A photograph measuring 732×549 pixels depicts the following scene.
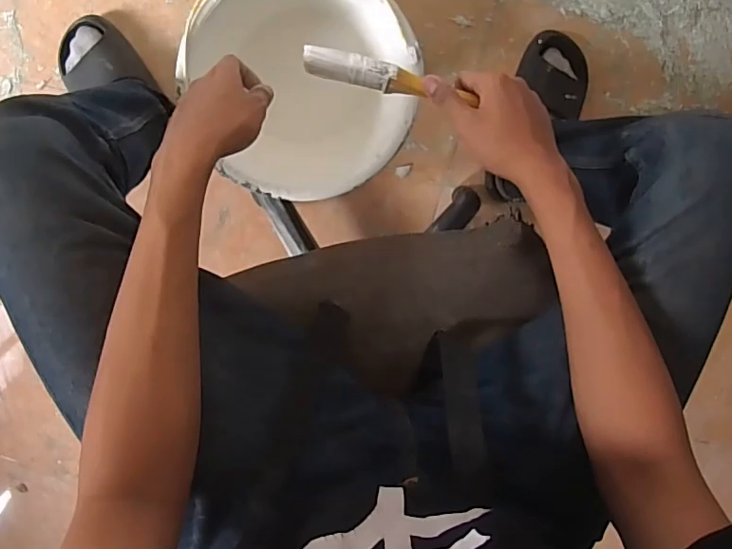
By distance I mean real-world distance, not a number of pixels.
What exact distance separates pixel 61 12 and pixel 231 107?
608mm

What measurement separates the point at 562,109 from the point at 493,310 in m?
0.498

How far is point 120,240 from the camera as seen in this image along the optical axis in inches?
14.50

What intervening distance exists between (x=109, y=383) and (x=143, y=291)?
0.206 ft

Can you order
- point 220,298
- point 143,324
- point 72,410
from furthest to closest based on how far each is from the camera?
point 220,298 → point 72,410 → point 143,324

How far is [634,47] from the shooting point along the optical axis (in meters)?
0.866

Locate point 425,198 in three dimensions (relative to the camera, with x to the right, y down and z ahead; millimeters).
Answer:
(95, -121, 923)

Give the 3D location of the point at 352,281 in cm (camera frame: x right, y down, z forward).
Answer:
(-1.1, 0.6, 48.5)

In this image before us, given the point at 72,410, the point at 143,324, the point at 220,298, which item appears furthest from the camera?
the point at 220,298

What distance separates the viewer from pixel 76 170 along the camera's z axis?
0.365 metres

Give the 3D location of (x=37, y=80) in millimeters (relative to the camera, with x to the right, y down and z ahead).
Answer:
(-530, -310, 800)

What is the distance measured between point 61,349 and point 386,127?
483 millimetres

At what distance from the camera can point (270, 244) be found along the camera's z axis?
0.929 metres

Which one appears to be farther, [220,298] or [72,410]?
[220,298]

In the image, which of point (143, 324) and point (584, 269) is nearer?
point (143, 324)

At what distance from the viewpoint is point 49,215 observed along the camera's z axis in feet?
1.128

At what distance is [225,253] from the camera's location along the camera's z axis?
3.052 ft

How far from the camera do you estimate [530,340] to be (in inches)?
17.75

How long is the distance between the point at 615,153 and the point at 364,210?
0.458 m

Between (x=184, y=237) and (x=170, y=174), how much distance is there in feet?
0.139

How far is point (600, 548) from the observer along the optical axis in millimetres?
475

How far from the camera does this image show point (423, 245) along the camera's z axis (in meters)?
0.489
